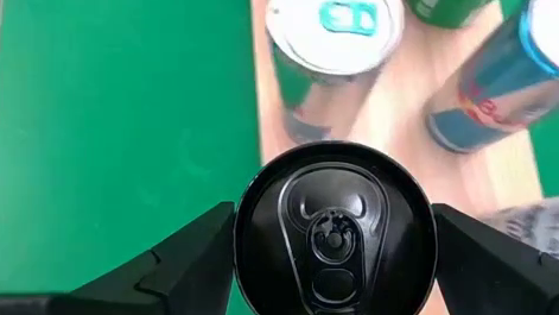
lens-to-spot at pixel (443, 89) distance ... 24.6 cm
camera range to the spot at pixel (502, 208) ... 25.3 cm
farther from lens, the spot at pixel (103, 128) or the spot at pixel (317, 118) ... the spot at pixel (103, 128)
closest between the spot at pixel (82, 81) and the spot at pixel (413, 309) ... the spot at pixel (413, 309)
point-to-point distance the spot at pixel (443, 89)–the spot at pixel (103, 128) ... 26.5 cm
the spot at pixel (176, 208) distance to camera ... 30.6 cm
